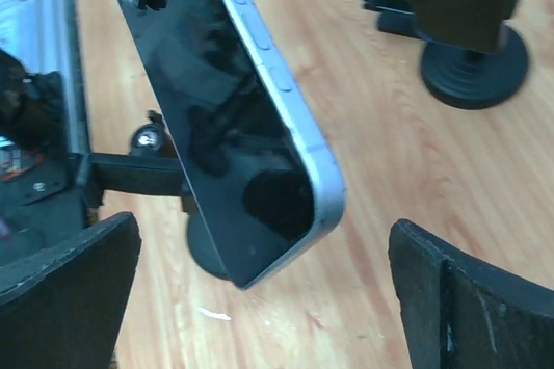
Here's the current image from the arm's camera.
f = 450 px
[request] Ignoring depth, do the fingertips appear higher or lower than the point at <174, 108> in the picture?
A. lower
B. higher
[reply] A.
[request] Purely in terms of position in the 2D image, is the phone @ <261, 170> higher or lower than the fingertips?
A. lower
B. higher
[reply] B.
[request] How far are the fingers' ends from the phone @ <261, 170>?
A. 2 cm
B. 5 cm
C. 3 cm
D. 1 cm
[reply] B.
